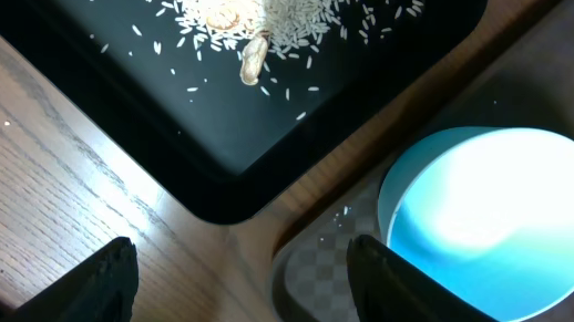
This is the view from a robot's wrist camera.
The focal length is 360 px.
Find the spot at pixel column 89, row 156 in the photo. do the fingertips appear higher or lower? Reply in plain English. The fingertips are lower in the photo.
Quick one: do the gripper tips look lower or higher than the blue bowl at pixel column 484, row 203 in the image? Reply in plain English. The gripper tips are lower in the image.
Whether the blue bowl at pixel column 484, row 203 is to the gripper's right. Yes
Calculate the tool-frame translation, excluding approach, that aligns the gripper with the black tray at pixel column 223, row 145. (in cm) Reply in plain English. Move 1.0 centimetres to the left and 3.7 centimetres down.
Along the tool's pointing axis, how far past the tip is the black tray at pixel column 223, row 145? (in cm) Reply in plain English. Roughly 12.6 centimetres ahead of the tips.
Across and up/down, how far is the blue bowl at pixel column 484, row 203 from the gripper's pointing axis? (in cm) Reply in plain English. To center the blue bowl at pixel column 484, row 203 on the tool axis, the gripper moves 16.0 centimetres to the right and 7.4 centimetres down.
